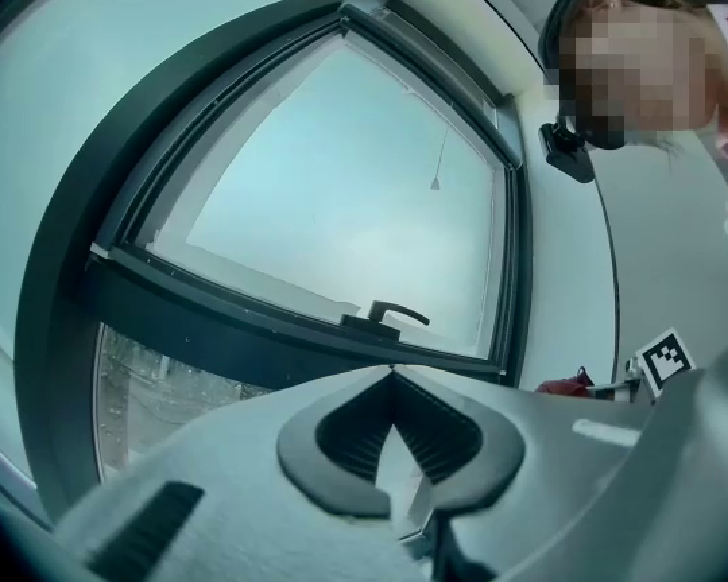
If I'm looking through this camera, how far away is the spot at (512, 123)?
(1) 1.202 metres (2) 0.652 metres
(2)
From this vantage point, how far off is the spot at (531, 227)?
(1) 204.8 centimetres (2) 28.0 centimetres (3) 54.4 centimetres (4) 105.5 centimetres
(3)
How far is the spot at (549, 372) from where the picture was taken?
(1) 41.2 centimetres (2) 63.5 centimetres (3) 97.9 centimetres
(1)
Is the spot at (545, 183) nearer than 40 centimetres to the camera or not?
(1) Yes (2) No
(2)
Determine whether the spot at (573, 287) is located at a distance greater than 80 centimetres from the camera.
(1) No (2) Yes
(1)
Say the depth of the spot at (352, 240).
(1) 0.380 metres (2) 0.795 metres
(1)
